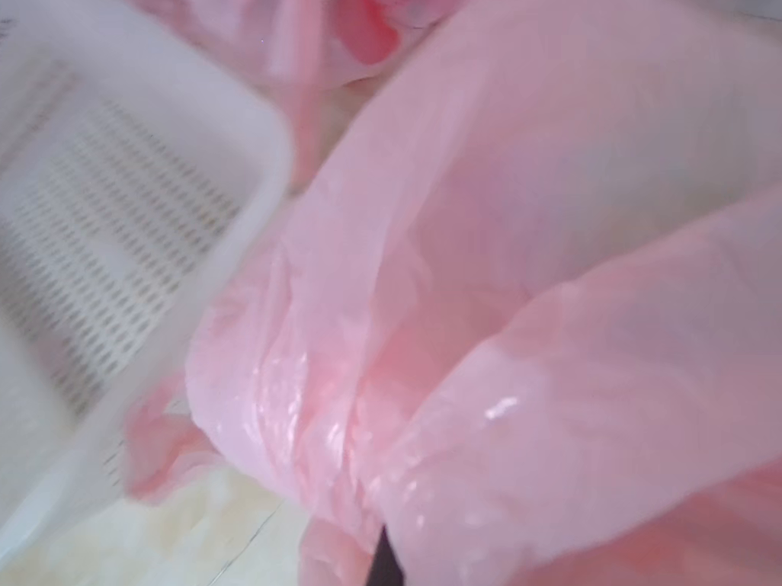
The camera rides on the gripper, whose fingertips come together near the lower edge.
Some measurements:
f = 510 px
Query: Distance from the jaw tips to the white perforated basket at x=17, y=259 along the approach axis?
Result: 0.290 m ahead.
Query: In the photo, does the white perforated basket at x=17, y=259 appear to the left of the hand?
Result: yes
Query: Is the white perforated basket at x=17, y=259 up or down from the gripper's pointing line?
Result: Go down.
